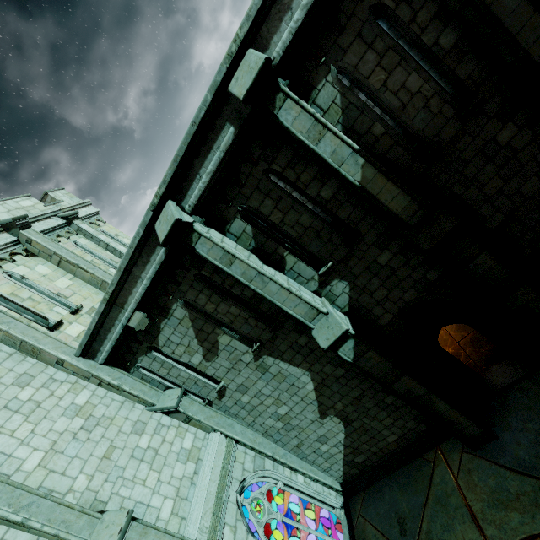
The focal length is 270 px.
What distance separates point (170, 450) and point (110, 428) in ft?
5.70

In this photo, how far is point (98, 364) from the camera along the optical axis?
8.14m

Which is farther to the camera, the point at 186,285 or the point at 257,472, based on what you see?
the point at 257,472

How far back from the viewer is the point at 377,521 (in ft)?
27.5

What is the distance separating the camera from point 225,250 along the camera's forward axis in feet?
20.0

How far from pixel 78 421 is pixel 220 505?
4.35 meters

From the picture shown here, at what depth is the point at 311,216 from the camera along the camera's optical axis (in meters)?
6.17

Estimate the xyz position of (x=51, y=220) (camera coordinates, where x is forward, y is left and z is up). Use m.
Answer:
(11.90, 9.65, 2.18)

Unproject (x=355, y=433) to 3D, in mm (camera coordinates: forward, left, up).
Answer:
(8742, -2773, -5286)

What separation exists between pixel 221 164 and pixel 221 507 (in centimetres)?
854

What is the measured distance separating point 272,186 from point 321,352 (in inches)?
187

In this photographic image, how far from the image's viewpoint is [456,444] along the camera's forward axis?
7.79 meters

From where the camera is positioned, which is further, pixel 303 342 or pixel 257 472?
pixel 257 472

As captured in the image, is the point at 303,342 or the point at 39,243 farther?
the point at 39,243

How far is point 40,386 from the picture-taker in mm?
7293

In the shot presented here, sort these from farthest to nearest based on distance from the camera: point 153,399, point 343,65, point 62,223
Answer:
1. point 62,223
2. point 153,399
3. point 343,65

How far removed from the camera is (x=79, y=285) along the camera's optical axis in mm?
10547

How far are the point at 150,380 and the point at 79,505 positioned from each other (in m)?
3.30

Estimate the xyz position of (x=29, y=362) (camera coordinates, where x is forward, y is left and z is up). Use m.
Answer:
(7.59, 6.78, -2.60)

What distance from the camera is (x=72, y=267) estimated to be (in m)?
10.6

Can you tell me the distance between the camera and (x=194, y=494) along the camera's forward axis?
714cm

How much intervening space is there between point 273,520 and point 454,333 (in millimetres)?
8527

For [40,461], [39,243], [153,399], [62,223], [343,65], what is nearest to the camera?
[343,65]
